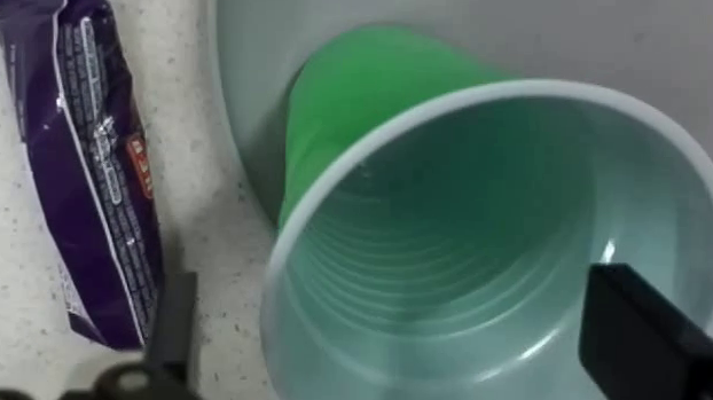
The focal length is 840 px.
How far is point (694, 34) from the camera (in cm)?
26.2
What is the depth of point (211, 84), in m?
0.266
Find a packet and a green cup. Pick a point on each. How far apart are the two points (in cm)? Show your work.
Packet: at (70, 78), depth ≈ 23.1 cm
Green cup: at (483, 181), depth ≈ 23.9 cm
Difference across the image ≈ 12.0 cm
Depth difference = 23.9 - 23.1 = 0.8 cm
Straight-line distance = sqrt(difference across the image^2 + depth difference^2) = sqrt(12.0^2 + 0.8^2) = 12.0 cm
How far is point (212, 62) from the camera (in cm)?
24.5
